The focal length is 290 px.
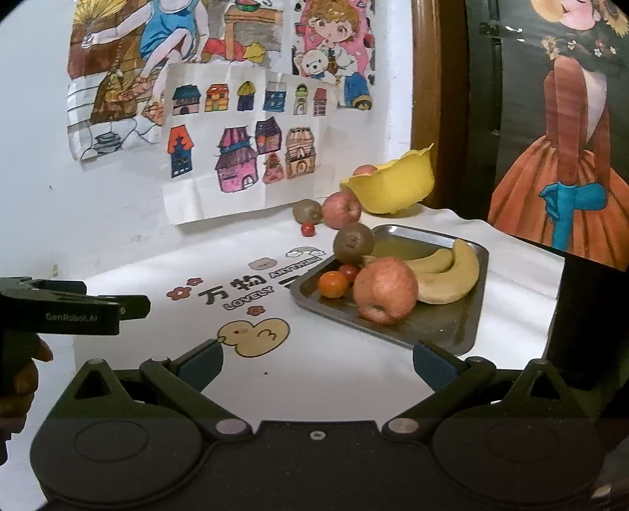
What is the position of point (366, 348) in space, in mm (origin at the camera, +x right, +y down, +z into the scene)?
(45, 71, 262)

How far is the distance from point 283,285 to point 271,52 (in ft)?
1.376

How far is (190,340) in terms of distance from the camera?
0.264 m

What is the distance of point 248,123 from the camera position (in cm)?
45.1

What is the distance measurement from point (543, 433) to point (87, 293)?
456mm

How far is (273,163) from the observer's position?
511 mm

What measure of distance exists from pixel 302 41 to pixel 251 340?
0.548 meters

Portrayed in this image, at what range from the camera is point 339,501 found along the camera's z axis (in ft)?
0.120

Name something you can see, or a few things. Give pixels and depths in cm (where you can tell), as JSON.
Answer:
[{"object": "poster", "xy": [566, 157]}, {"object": "kiwi", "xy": [308, 210], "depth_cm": 54.1}, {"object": "cherry tomato", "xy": [349, 271]}, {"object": "yellow bowl", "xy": [393, 189], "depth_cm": 54.1}, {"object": "loose apple", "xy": [341, 210], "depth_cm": 50.9}, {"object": "steel tray", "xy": [444, 326], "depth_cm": 28.5}]

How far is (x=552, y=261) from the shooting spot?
44.0cm

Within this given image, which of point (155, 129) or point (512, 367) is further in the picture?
point (155, 129)

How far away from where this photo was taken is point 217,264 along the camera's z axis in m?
0.407

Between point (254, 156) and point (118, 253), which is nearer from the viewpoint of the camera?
point (118, 253)

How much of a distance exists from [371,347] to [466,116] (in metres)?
0.822

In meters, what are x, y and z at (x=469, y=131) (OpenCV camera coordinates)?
(0.473, -0.433, 0.753)

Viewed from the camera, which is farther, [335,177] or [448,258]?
[335,177]

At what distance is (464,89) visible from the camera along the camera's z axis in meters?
0.672

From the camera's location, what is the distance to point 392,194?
551mm
